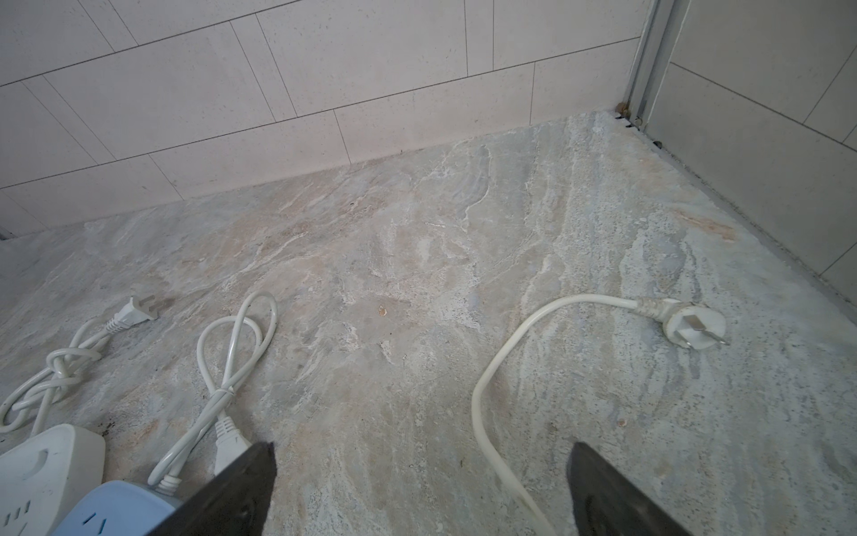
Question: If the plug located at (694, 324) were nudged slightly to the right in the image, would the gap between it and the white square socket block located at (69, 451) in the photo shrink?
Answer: No.

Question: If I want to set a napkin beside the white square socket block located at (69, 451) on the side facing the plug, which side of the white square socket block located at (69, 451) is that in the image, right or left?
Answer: Right.

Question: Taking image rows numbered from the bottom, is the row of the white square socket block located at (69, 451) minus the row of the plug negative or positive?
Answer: Negative.

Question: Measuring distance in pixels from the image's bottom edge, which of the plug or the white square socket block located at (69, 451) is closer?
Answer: The white square socket block.

